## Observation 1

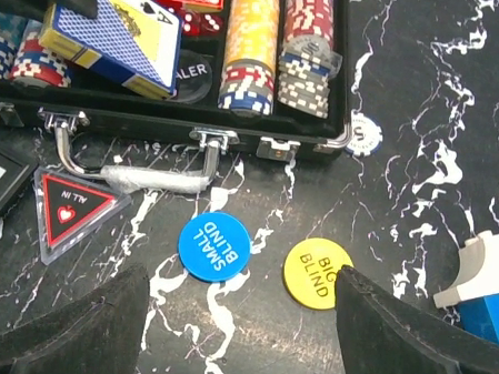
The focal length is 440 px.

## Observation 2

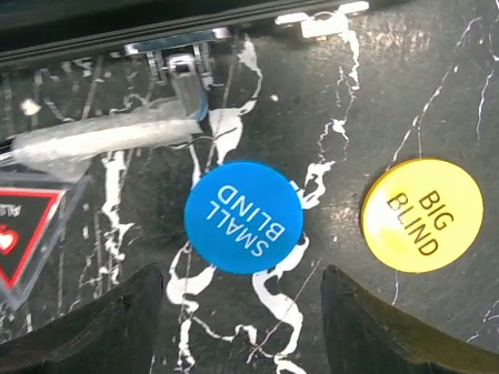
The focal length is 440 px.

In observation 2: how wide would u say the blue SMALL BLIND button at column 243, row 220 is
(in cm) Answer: 5 cm.
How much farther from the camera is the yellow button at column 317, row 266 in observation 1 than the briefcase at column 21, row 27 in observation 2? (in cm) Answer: 18 cm.
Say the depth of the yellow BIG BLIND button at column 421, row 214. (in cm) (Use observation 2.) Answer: 18 cm.
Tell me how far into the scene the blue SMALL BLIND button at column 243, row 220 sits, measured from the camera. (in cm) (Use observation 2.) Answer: 18 cm.
